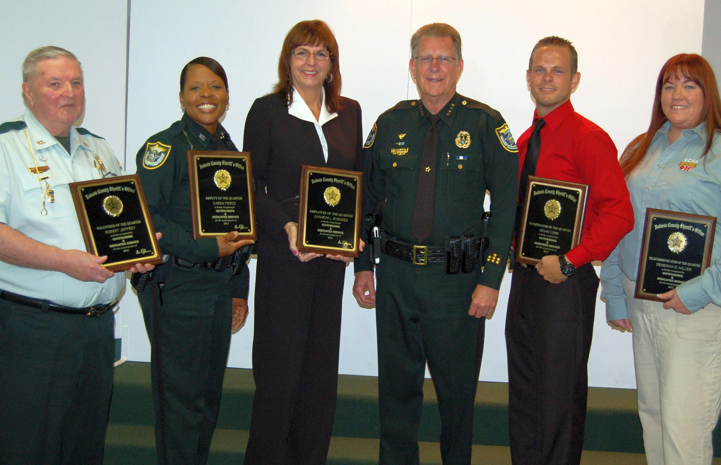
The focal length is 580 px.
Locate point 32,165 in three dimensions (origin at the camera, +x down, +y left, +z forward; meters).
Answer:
(-0.24, 1.16, 2.07)

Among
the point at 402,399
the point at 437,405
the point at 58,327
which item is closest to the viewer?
the point at 58,327

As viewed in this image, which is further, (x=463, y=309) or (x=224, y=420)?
(x=224, y=420)

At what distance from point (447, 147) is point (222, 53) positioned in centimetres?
176

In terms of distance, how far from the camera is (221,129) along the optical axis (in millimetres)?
2518

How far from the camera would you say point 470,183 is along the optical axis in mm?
2452

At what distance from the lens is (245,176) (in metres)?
2.32

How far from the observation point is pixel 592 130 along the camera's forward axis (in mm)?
2443

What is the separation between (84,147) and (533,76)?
73.6 inches

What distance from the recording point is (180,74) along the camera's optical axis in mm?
3524

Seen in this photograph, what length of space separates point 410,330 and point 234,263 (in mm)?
786

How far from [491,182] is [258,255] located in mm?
1044

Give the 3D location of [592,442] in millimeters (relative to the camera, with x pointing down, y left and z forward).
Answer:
(1122, -1241, 3105)

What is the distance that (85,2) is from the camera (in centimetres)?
341

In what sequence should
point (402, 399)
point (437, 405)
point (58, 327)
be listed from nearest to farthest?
point (58, 327) < point (402, 399) < point (437, 405)

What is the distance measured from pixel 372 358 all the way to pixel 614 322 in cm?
151

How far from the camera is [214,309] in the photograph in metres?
2.36

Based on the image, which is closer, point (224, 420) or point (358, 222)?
point (358, 222)

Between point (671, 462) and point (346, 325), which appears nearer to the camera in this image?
point (671, 462)

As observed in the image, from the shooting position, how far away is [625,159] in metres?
2.57

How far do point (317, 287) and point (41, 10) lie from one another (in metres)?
2.40

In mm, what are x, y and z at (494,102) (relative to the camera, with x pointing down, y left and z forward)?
(-774, -796, 3438)

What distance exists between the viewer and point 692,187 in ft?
7.35
